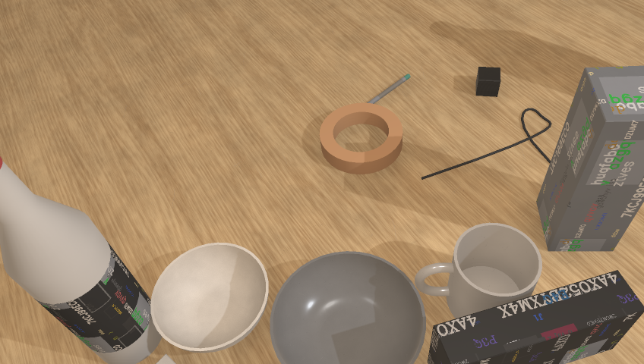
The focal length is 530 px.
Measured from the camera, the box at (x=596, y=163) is 491 millimeters away.
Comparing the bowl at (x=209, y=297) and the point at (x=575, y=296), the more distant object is the bowl at (x=209, y=297).
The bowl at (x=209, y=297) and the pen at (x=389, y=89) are 403 millimeters apart.
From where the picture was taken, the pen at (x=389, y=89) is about 799 millimeters away.
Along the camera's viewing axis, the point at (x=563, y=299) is 478 millimeters out.
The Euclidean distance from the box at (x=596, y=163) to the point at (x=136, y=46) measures 766 millimeters.
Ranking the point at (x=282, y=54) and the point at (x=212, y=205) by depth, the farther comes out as the point at (x=282, y=54).
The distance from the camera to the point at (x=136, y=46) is 940 millimeters.
